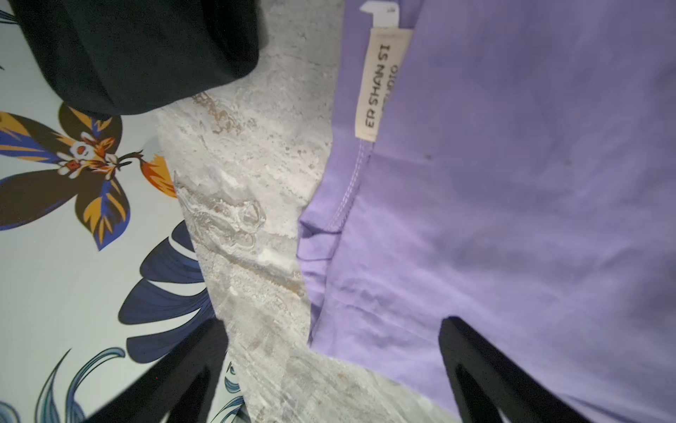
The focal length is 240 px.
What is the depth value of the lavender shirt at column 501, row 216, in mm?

about 96 millimeters

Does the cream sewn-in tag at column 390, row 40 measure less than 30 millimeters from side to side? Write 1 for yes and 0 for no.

1

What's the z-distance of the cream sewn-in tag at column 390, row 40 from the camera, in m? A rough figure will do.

about 0.09 meters

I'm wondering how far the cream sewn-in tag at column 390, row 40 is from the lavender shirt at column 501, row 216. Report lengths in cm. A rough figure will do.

about 8 centimeters

